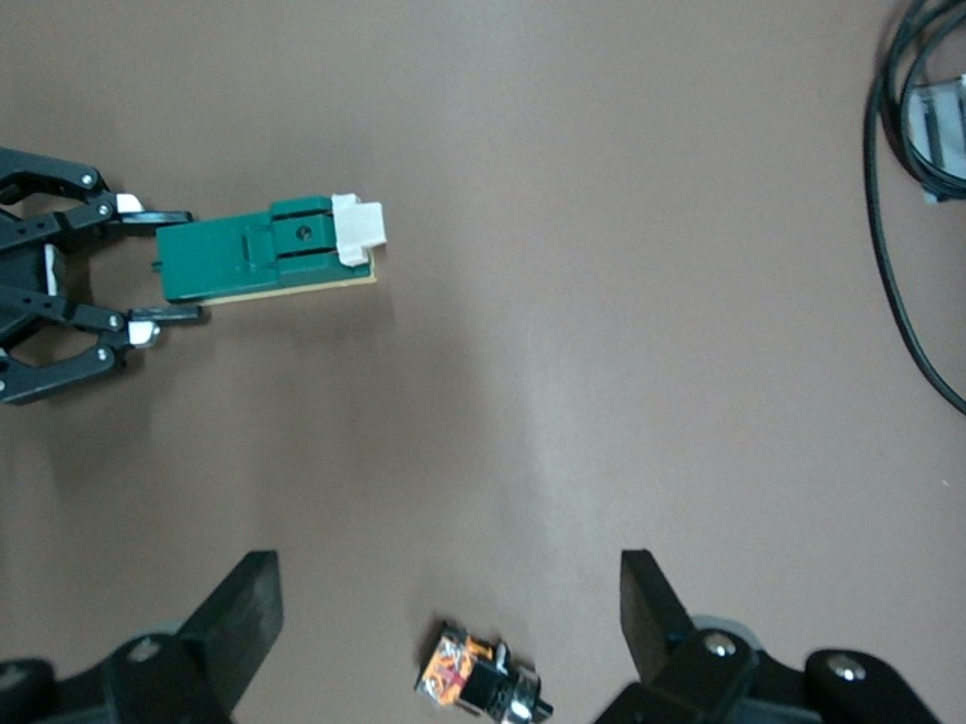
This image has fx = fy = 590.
Operator: Which way and how far, horizontally and vertically, to line the fingers up with the small black-and-orange push button at 480,685? (in centimetres) No need to be exact.
Robot: 1 to the right, 14 down
Operator: how much further forward from the fingertips to the small black-and-orange push button at 480,685
(in centimetres) No need to be exact. Leave out the unit.
Robot: 15
